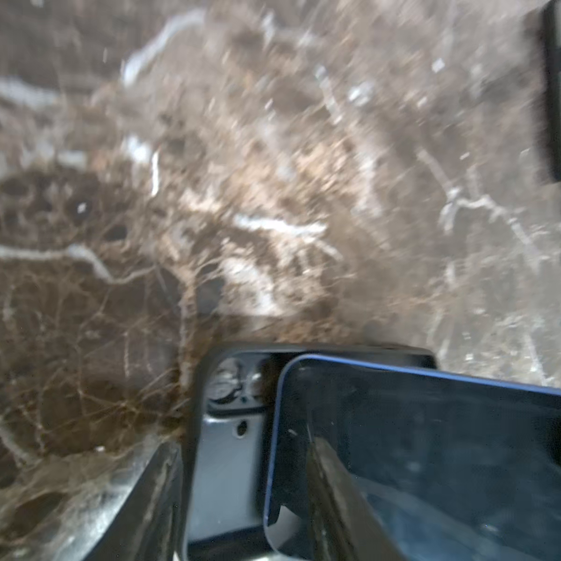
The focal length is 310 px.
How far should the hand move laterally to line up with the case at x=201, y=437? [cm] left: 1.3 centimeters
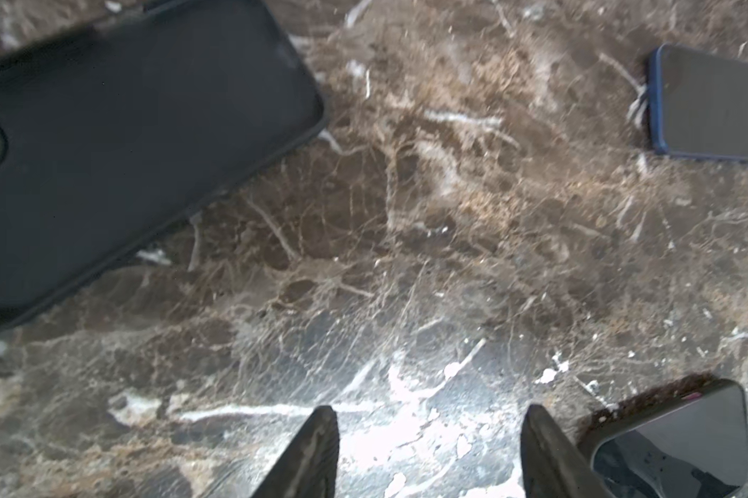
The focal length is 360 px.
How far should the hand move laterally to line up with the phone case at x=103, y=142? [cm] left: 12.6 centimeters
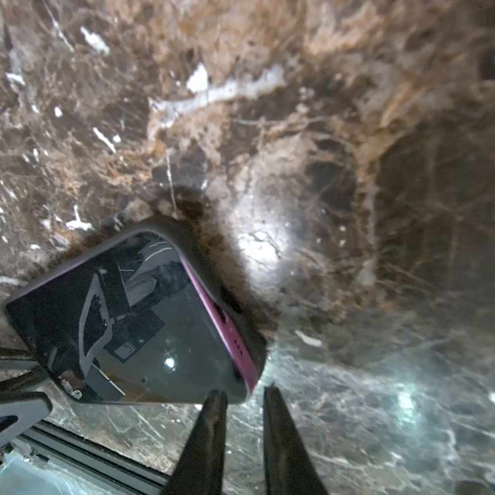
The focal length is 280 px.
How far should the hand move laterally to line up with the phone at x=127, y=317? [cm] left: 4.7 centimeters
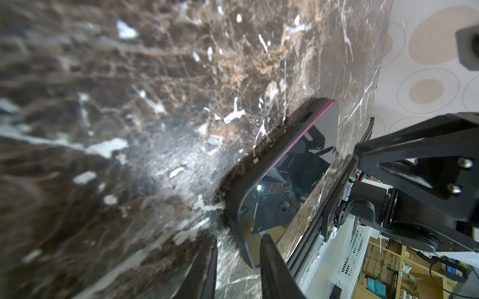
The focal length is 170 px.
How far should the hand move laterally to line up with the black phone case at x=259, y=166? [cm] right: 1.5 centimeters
